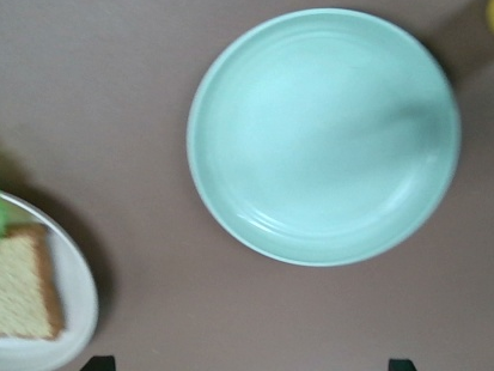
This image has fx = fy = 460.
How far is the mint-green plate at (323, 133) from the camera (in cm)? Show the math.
Physical size ≈ 19.9 cm
Edge pixels: (188, 137), (458, 137)
Size in pixels = 458 - 188 = 270 px
Distance = focal length · physical size / size in pixels = 460 · 19.9 / 270 = 33.9 cm
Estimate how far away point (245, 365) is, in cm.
46.7
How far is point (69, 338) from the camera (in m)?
0.43
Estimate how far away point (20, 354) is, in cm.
44.2
